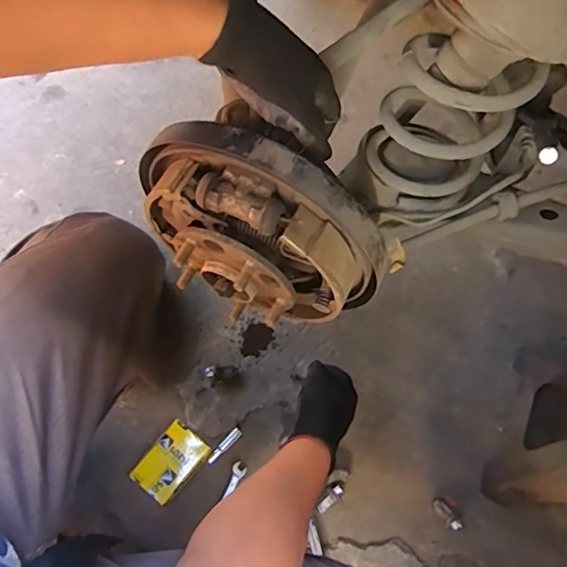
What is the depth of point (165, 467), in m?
0.724
